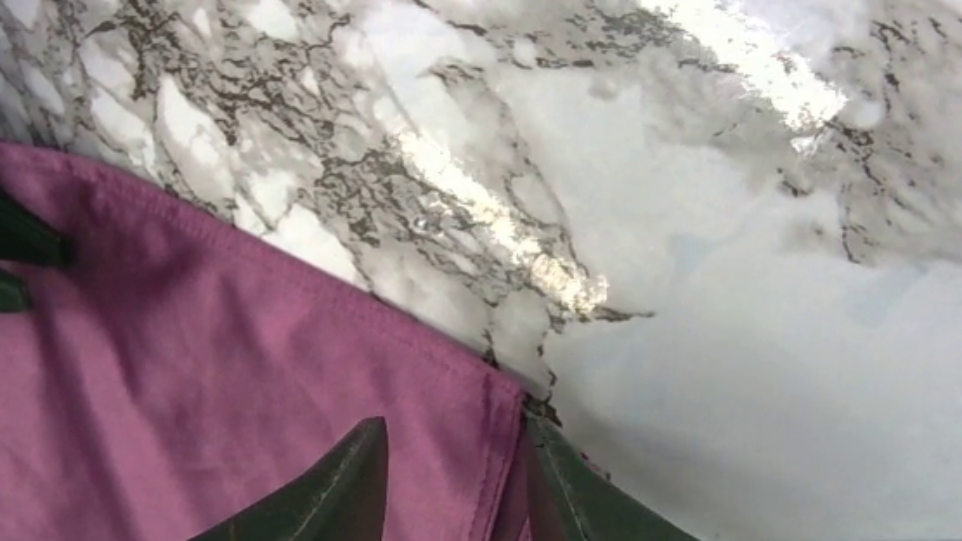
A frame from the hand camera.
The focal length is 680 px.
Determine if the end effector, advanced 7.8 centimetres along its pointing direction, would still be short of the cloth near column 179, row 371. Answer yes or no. no
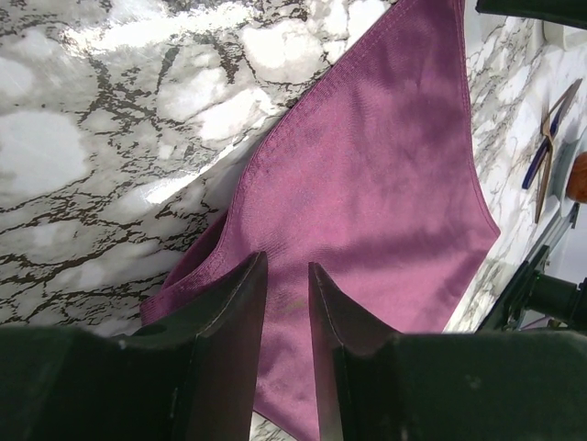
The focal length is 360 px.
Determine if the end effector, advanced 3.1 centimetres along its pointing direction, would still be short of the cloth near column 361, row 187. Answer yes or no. yes
